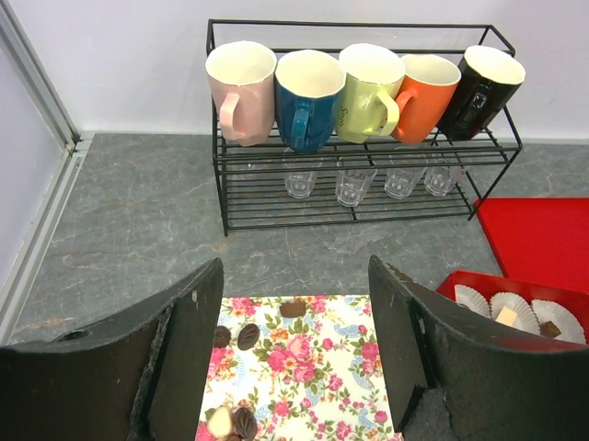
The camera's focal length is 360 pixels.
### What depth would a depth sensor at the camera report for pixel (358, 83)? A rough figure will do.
0.42 m

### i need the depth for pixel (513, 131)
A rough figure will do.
0.51 m

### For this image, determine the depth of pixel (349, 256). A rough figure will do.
0.57 m

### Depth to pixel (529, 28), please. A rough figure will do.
0.61 m

